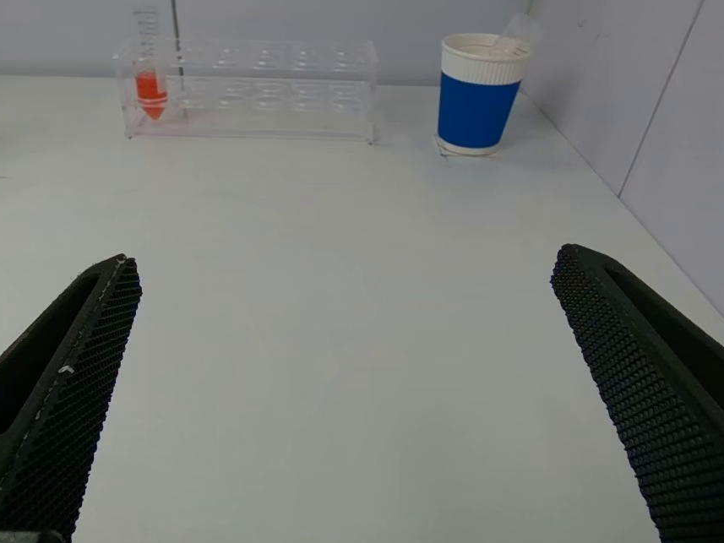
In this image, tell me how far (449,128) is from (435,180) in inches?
2.61

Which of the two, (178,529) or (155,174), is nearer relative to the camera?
(178,529)

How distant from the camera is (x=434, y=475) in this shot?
247mm

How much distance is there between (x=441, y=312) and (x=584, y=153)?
0.957 ft

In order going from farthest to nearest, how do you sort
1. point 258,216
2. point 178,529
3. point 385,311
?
point 258,216 → point 385,311 → point 178,529

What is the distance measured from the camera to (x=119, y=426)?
9.81 inches

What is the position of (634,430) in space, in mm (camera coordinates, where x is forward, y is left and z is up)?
(97, -46, -27)

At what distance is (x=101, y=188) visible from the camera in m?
0.426

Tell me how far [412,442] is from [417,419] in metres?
0.015

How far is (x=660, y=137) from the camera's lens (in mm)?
431

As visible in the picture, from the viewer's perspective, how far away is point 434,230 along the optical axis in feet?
1.363

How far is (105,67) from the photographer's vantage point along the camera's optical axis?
2.133ft

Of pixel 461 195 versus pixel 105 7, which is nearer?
pixel 461 195

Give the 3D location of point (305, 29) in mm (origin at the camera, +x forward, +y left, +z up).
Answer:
(648, 68, 282)

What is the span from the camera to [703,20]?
0.392 m

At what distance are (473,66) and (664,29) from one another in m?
0.135

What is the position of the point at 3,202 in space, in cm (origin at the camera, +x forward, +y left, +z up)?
(40.0, 27.8, 5.4)

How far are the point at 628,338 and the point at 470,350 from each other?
0.219 metres

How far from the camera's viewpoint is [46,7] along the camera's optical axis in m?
0.605

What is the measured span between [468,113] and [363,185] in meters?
0.119

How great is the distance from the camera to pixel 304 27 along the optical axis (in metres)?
0.647

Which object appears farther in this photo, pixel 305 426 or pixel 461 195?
pixel 461 195

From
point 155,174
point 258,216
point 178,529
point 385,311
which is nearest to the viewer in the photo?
point 178,529
